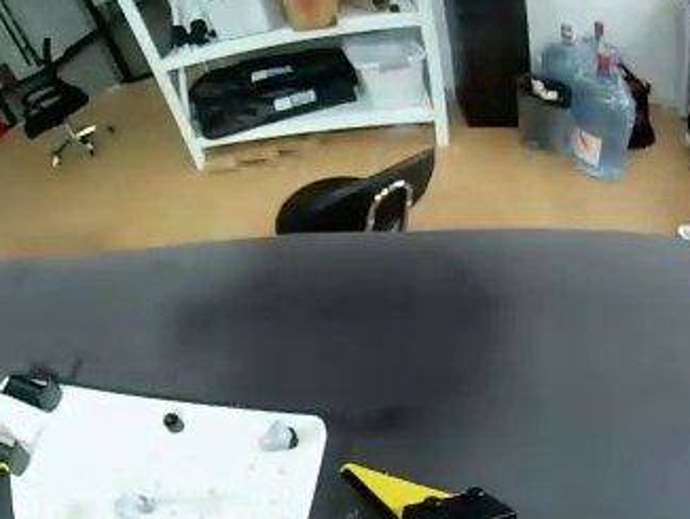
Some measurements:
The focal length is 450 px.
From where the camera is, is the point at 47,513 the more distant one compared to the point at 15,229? no
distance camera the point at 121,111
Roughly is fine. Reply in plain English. Roughly 296 centimetres from the viewpoint.
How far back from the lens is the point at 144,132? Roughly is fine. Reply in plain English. It's roughly 252 centimetres from the lens.
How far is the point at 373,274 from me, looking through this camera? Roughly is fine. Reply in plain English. The camera is 36 centimetres from the point at 373,274.
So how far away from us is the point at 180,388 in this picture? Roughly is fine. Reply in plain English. Maybe 30 centimetres.
